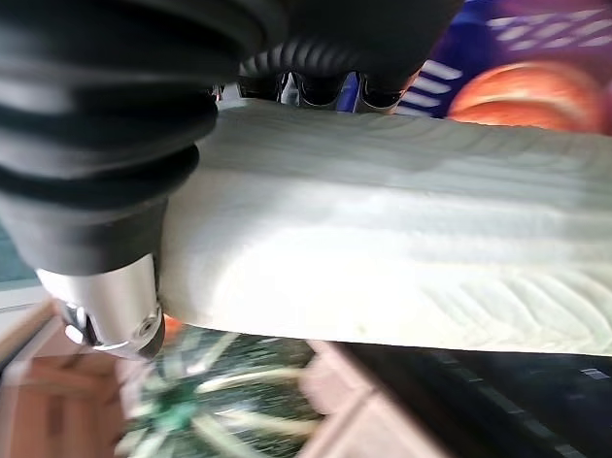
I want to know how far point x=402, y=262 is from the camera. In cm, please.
Roughly 9 cm
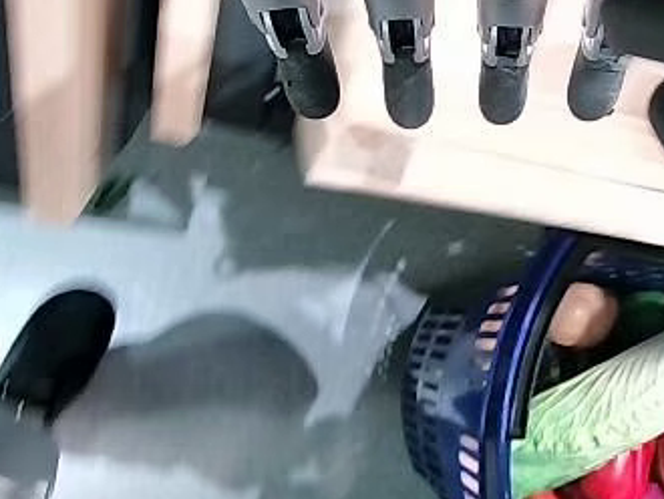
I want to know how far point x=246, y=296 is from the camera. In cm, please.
Roughly 73 cm
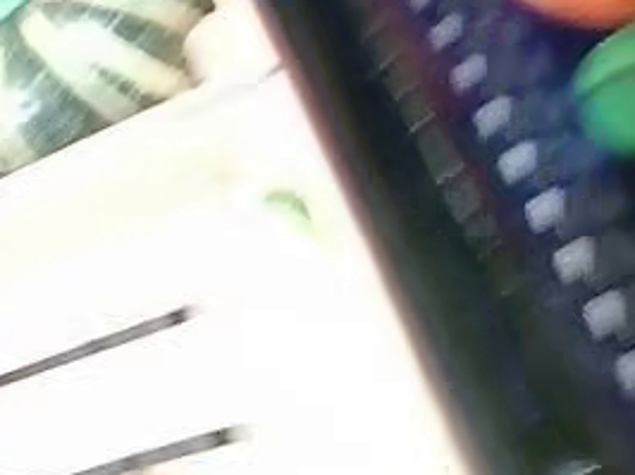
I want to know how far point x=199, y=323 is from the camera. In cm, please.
Roughly 53 cm
